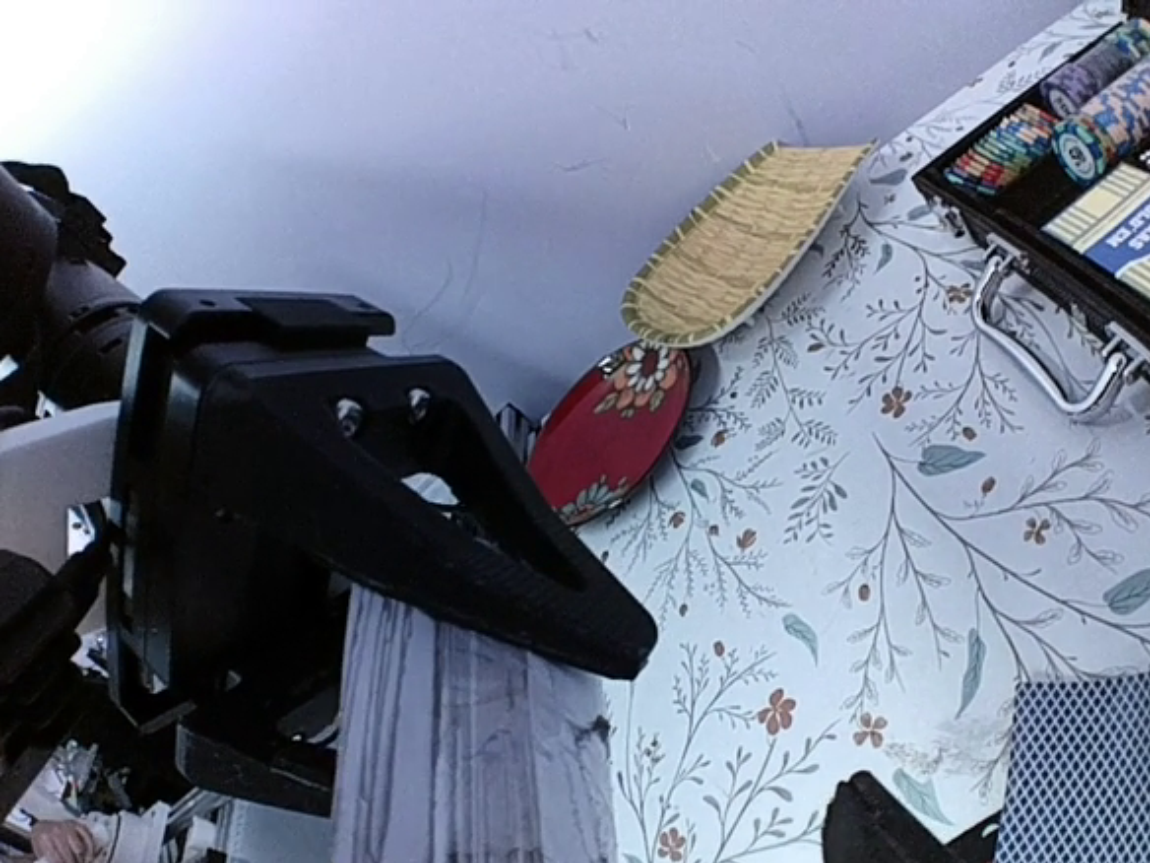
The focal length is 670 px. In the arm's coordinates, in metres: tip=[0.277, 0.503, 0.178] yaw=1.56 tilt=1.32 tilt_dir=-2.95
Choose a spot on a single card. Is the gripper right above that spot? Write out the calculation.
Single card: pixel (1086, 796)
Spot straight below the gripper: (642, 812)
Gap right in the image ≈ 0.053 m
Gap up in the image ≈ 0.014 m
Image right, in the arm's axes = (cos(yaw), sin(yaw)) = (cos(1.56), sin(1.56)) = (0.011, 1.000)
Image up, in the arm's axes = (-sin(yaw), cos(yaw)) = (-1.000, 0.011)
Move = gap right × image right + gap up × image up = 0.053 × (0.011, 1.000) + 0.014 × (-1.000, 0.011) = (-0.013, 0.053) m
Goal = tip + move = (0.277, 0.503) + (-0.013, 0.053) = (0.264, 0.556) m
Length of the move = √((-0.013)² + 0.053²) = 0.055 m
Lined up (within 0.02 m)? 0.055 ≥ 0.02, so no
